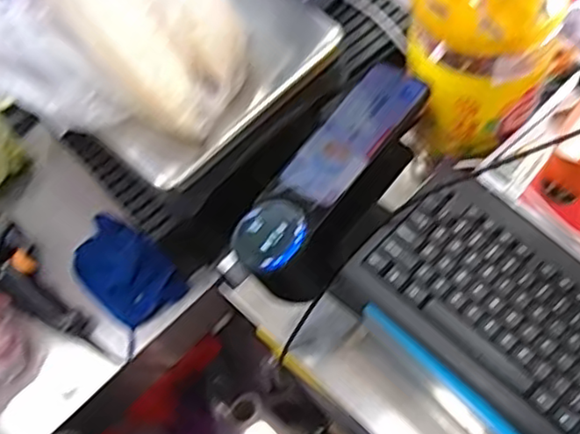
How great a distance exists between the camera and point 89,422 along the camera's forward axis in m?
0.744

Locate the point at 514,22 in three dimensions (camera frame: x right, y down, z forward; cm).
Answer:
(18.8, -15.8, 52.3)

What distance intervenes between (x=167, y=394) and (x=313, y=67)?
56.3cm

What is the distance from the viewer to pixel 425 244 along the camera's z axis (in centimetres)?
57.1

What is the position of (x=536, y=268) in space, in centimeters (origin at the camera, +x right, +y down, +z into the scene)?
(22.4, 4.7, 54.0)

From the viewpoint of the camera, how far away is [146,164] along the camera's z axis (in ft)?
2.210

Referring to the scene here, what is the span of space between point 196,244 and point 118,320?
5.02 inches

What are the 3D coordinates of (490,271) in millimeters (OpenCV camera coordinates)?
(182, 50, 546)

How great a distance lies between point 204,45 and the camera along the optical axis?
633 millimetres

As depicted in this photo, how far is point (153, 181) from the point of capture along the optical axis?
673 millimetres

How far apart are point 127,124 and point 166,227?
0.110 meters

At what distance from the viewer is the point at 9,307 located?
0.774m

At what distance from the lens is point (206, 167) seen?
649 millimetres

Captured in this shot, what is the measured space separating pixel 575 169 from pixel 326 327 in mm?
301

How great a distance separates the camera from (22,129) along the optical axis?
91.9cm

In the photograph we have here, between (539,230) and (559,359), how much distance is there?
133 mm

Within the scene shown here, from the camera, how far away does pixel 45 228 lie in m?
0.892

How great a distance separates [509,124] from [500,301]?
191 millimetres
